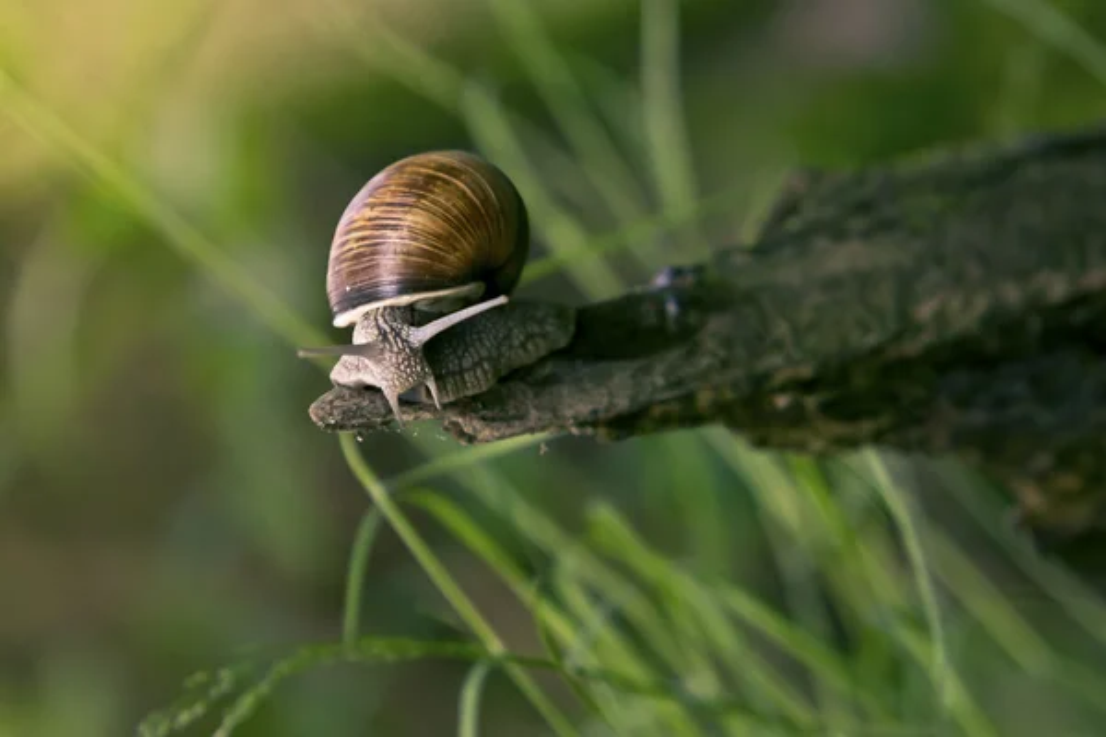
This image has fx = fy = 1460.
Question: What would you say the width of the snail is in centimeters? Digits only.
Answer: 4.1

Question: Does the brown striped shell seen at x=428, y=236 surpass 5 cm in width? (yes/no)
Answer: no

